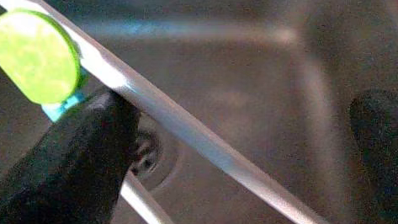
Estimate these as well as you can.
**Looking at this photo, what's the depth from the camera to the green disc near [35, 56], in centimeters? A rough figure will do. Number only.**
8

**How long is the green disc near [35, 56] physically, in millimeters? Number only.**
27

